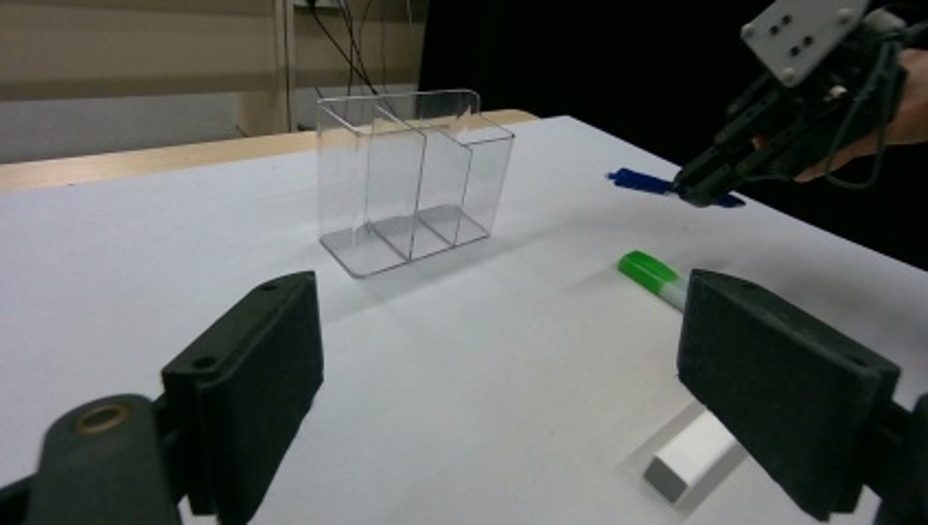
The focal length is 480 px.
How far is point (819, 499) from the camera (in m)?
0.070
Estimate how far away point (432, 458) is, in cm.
21.8
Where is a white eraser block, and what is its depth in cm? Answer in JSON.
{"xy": [683, 460], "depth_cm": 21.5}
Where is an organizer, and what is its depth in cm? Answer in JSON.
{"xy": [414, 154], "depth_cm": 28.7}
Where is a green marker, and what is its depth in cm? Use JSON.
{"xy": [648, 272], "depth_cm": 35.9}
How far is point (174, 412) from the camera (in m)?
0.063
